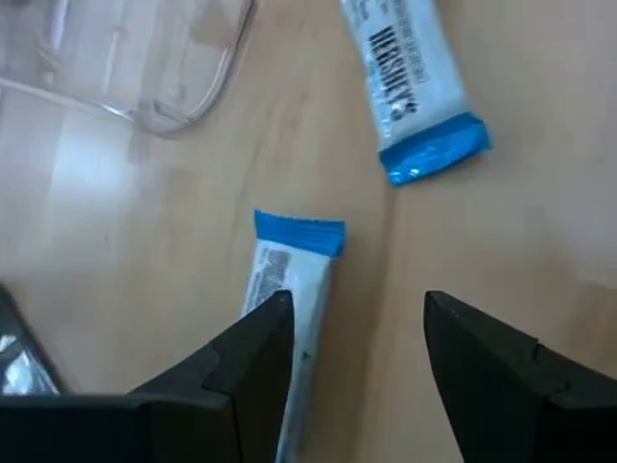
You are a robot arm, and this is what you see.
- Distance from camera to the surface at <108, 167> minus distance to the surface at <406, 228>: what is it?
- 5.2 cm more distance.
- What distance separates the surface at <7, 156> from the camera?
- Close to 21.6 cm.
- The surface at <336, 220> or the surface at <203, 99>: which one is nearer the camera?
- I'd say the surface at <336, 220>.
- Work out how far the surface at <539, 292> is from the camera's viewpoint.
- 12.1 cm, roughly.
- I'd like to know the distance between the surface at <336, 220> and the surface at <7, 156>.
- 18.3 cm
